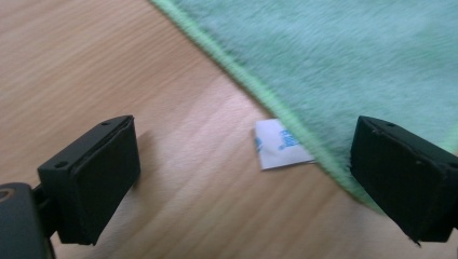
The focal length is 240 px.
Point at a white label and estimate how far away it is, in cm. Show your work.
Pixel: (281, 146)
Opposite edges: (279, 121), (287, 165)
Size in the image = √((287 - 279)² + (165 - 121)²) = 45 px
Real size ≈ 2.0 cm
Distance = focal length · real size / size in the image = 240 · 2.0 / 45 = 10.7 cm
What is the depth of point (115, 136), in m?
0.07
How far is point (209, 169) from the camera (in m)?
0.10
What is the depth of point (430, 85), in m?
0.11
